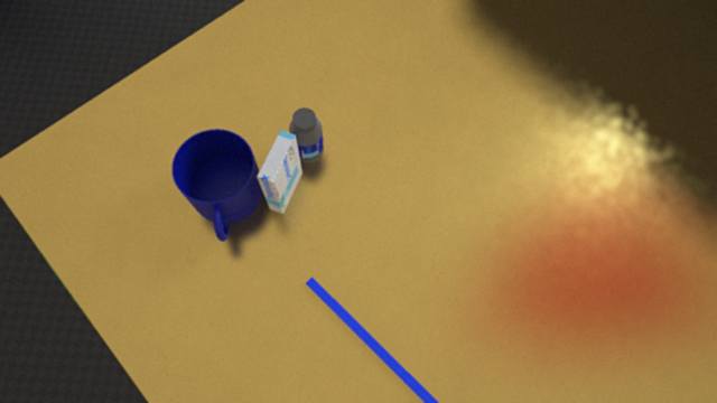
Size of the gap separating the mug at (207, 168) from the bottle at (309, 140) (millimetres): 54 millimetres
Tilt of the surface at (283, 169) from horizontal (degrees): 88°
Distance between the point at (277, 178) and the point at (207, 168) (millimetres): 156 millimetres
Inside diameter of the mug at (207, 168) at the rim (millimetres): 96 millimetres
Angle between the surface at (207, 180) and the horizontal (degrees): 0°
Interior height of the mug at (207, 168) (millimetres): 76 millimetres
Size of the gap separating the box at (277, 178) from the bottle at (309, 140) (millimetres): 16 millimetres
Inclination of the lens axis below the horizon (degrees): 69°
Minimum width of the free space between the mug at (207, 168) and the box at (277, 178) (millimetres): 16 millimetres
